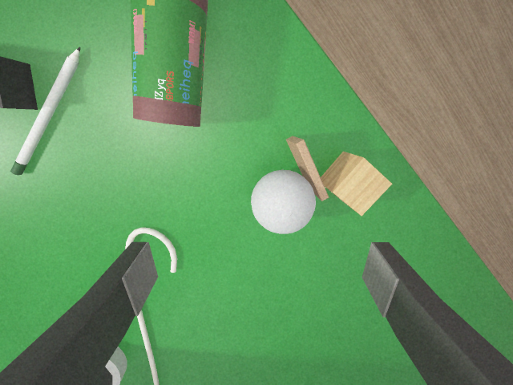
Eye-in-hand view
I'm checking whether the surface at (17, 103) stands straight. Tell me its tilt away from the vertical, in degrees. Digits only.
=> 0
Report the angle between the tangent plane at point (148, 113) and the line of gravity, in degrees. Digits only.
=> 73
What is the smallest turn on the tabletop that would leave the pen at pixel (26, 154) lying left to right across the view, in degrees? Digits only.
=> 52
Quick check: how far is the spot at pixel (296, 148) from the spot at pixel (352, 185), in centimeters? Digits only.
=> 5.8
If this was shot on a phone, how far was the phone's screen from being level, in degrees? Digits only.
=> 19
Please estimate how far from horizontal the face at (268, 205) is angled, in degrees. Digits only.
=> 38
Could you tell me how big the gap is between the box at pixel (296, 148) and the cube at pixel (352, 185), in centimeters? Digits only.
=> 0.5
